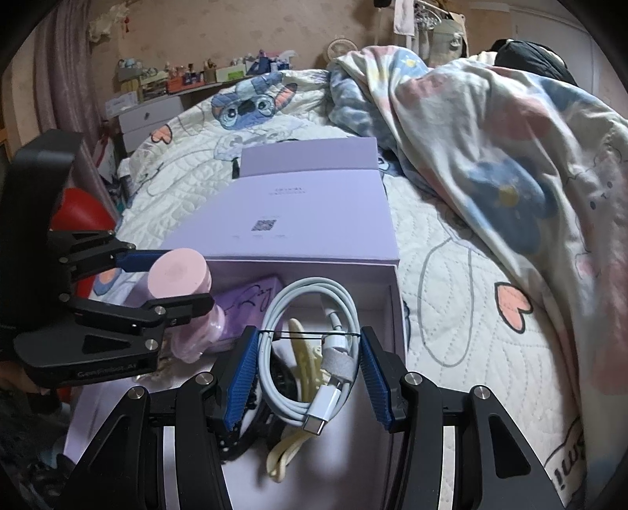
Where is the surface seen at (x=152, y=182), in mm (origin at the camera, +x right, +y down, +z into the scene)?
(-297, -163, 369)

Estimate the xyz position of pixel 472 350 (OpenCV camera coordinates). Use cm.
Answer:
(13.3, 6.7, 15.7)

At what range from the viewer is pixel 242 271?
188 millimetres

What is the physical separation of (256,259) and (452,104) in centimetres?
38.0

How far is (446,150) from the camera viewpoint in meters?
0.280

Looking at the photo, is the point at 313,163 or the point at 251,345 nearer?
the point at 251,345

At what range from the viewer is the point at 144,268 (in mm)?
161

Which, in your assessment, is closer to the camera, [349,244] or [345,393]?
[345,393]

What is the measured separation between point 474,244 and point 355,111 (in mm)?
406

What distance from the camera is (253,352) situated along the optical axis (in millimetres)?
103

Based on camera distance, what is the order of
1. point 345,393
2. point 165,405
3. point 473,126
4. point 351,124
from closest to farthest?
point 165,405
point 345,393
point 473,126
point 351,124

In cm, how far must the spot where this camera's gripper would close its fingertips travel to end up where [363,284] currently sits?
6.5

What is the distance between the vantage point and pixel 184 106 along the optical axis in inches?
39.89

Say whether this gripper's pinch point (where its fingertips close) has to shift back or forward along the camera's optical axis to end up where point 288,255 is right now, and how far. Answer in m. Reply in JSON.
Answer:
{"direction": "forward", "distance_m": 0.044}

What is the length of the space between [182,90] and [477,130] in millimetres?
1552

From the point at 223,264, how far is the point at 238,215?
0.236 feet

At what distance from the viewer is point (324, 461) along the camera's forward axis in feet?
0.392

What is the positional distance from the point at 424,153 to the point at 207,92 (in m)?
1.422

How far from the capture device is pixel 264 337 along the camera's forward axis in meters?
0.114

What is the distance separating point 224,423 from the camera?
0.200 ft

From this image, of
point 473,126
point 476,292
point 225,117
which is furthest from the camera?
point 225,117

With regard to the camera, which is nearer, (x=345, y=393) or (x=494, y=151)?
(x=345, y=393)

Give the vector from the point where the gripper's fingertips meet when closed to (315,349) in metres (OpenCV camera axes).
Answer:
(0.003, 0.017, 0.024)

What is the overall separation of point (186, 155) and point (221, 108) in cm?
20.1

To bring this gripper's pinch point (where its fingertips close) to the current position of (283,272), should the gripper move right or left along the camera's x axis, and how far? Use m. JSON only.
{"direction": "left", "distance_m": 0.021}

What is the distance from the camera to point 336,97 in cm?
51.7

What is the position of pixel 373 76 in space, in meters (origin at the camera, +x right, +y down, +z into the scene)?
(0.156, -0.465, 0.436)
